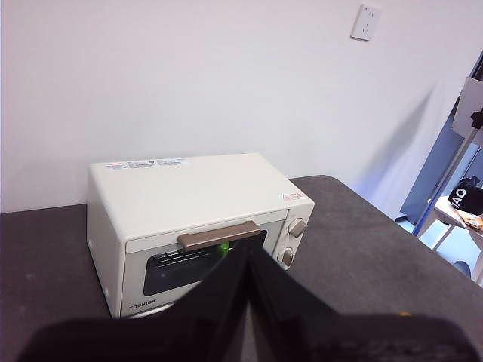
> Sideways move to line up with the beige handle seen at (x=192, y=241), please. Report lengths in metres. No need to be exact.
About 0.08 meters left, I think.
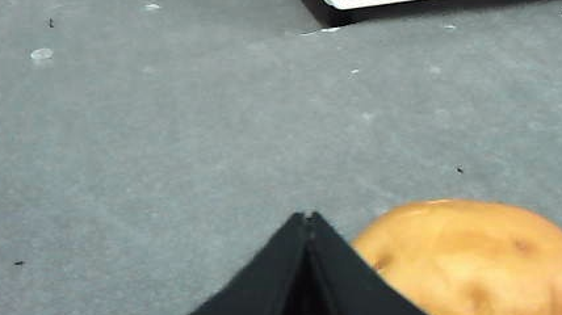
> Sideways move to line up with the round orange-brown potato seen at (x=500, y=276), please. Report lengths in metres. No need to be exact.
About 0.06 meters right, I think.
